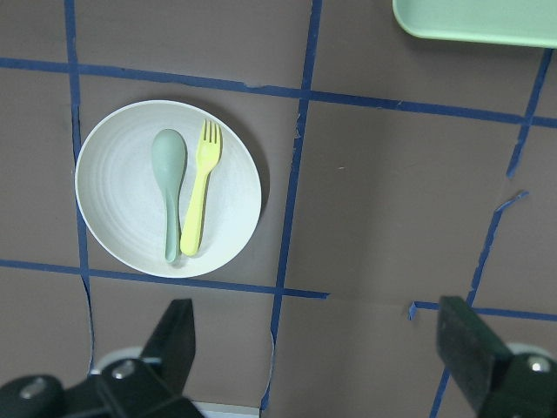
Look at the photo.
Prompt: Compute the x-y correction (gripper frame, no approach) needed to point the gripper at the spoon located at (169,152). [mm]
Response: 142 left, then 39 up

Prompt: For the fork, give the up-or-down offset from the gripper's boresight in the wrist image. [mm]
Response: 35 up

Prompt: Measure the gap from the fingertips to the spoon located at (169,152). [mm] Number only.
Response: 321

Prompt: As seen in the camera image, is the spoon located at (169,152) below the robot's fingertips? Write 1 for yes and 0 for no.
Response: 0

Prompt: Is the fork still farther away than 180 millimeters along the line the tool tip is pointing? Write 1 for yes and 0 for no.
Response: 1

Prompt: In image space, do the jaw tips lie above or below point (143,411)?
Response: above

